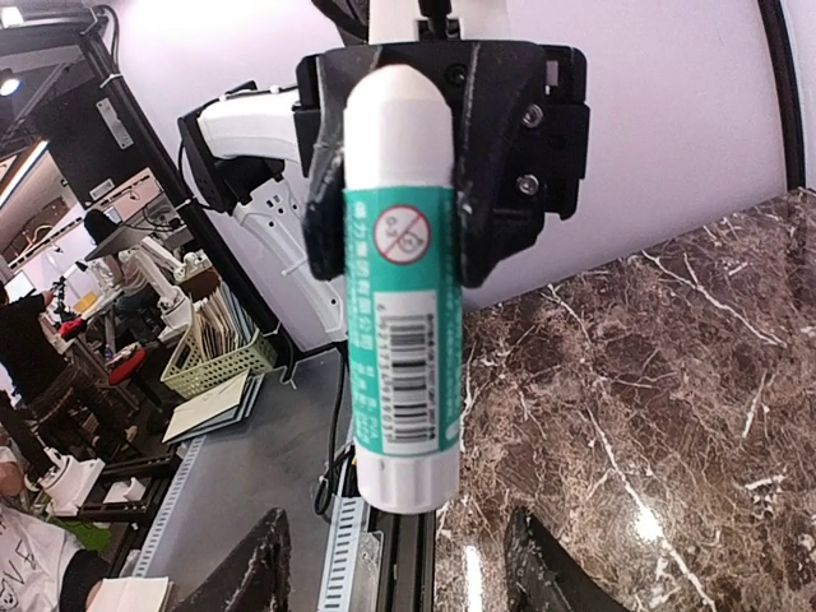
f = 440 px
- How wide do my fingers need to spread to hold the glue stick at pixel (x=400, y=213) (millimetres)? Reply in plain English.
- Measured across, the glue stick at pixel (x=400, y=213) comes to 20mm.
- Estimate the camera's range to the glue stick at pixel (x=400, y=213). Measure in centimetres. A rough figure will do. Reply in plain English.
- From the lens, the glue stick at pixel (x=400, y=213) is about 7cm away.
